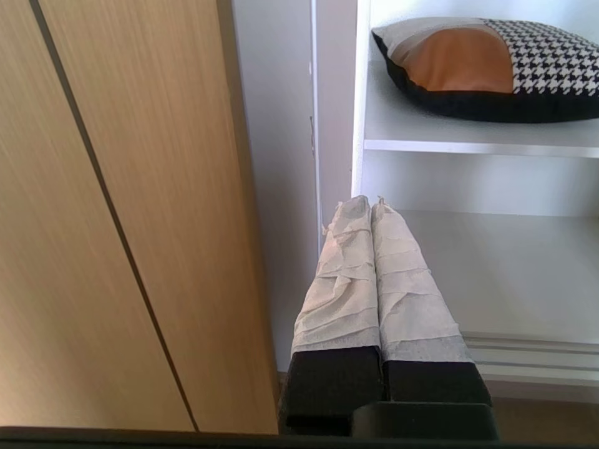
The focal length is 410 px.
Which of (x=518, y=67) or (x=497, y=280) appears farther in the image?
(x=497, y=280)

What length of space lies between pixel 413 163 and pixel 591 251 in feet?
1.68

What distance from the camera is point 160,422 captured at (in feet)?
2.31

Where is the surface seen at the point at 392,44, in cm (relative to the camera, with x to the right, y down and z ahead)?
(16.3, -31.7, 71.5)

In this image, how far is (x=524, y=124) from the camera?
609 millimetres

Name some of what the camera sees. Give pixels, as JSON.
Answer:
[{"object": "wooden door", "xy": [83, 211]}]

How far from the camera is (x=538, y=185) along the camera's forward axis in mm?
1102

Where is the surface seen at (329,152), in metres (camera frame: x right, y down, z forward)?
(0.036, -0.087, 0.498)

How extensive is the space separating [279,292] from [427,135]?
0.33 meters

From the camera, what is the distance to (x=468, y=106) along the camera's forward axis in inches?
23.00

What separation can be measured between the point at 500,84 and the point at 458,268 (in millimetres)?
532

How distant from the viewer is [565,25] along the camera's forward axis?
85.5 centimetres

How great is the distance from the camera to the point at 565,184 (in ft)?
3.59

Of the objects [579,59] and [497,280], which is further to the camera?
[497,280]

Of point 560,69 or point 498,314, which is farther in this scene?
point 498,314

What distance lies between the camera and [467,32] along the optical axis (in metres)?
0.59

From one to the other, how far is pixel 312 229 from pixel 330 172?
0.304 ft

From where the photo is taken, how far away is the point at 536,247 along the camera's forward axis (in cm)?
103.4
